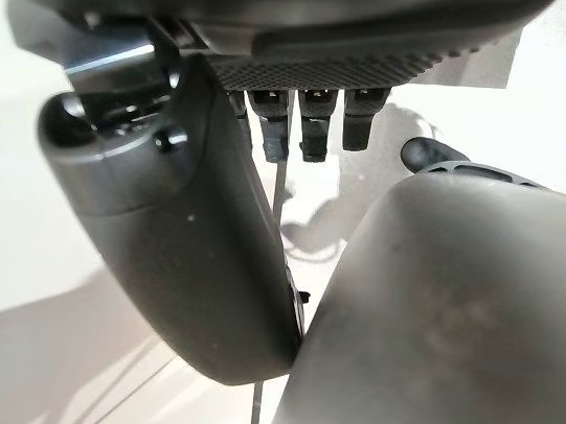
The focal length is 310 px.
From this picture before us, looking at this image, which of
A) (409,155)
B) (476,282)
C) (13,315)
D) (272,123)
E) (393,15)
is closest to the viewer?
(393,15)

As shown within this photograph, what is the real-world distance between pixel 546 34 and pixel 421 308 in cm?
70.3

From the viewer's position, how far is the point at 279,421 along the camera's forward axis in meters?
0.07

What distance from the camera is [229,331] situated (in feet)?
0.24

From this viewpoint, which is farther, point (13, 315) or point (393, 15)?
point (13, 315)

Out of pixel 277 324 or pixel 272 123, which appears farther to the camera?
pixel 272 123

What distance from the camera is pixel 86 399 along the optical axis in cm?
30.1

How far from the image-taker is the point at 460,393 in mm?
53

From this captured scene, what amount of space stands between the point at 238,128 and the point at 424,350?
5.6cm

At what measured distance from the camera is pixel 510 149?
1.898 ft

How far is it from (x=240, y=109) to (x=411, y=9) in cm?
9.6

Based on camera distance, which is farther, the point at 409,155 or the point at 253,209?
the point at 409,155

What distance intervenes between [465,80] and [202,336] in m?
0.68

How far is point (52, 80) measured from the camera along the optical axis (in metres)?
0.24

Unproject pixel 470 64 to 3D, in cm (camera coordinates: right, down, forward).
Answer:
(33.9, -26.8, 57.9)

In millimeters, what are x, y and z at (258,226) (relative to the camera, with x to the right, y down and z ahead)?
(-5, 3, 66)

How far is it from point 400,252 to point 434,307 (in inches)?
0.89

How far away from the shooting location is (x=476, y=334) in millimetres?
61

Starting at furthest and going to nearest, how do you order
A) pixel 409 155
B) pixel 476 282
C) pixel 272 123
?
1. pixel 409 155
2. pixel 272 123
3. pixel 476 282

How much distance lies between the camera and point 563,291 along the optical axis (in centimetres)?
6.5

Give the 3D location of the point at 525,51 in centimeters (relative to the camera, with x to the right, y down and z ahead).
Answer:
(41.9, -27.7, 55.0)

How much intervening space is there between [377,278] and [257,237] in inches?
1.43

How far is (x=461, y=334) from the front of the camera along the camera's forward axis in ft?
0.20
